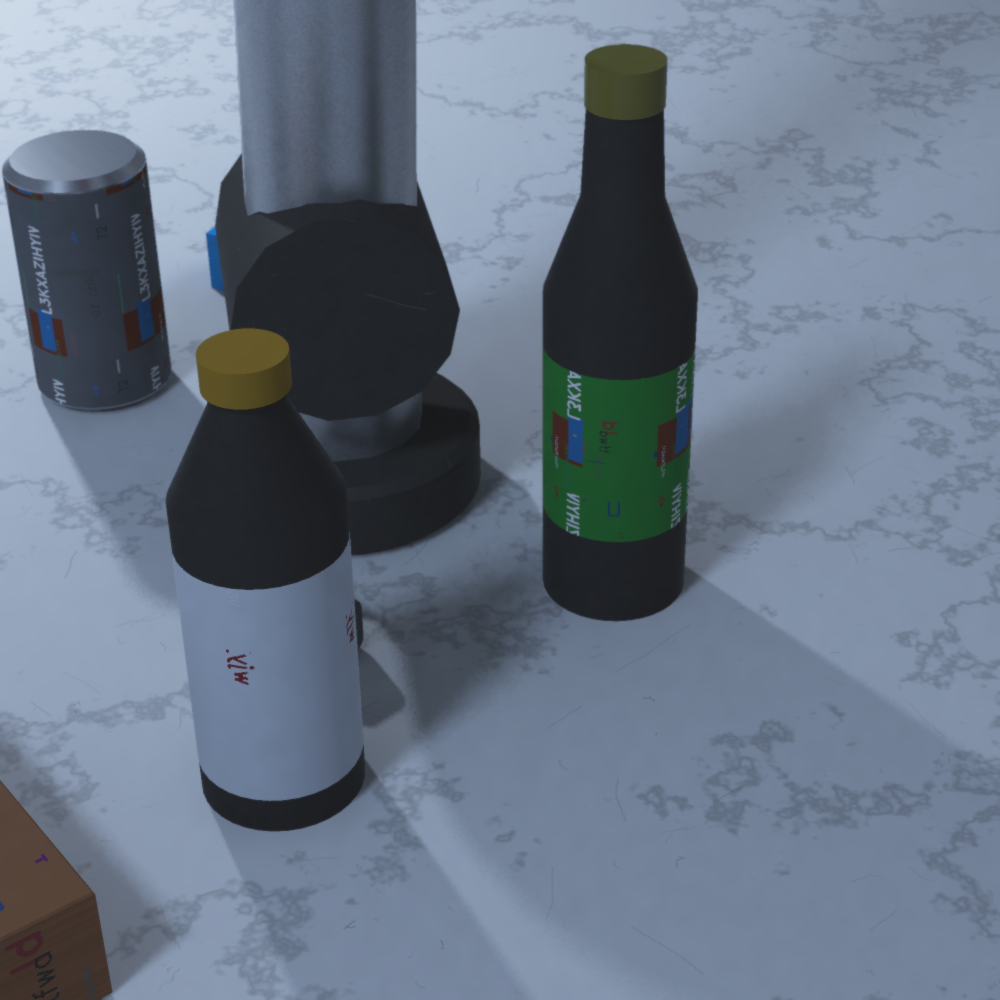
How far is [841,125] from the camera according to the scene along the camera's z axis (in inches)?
48.49

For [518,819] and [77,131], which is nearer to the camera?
[518,819]

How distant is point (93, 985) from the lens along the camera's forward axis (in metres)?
0.637

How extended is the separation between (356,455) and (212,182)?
1.253 ft

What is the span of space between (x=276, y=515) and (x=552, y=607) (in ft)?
0.679

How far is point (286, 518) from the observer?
63.9 centimetres

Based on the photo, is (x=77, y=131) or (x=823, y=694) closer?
(x=823, y=694)

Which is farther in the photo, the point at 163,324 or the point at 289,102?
the point at 163,324

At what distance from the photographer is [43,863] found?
63.0 centimetres

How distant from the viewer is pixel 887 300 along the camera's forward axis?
1.038m

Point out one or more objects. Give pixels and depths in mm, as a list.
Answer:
- can (88, 268): 906 mm

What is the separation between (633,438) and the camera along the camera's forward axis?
0.760 metres

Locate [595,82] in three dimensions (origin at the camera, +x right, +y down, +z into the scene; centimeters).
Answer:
(3.4, -14.9, 70.0)

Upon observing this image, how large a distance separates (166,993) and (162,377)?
391mm

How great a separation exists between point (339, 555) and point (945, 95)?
752 millimetres

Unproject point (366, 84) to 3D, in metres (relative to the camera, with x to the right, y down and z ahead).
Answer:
(-0.052, -0.161, 0.759)

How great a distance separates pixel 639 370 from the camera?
0.743m

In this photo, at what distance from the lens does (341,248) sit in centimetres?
77.6
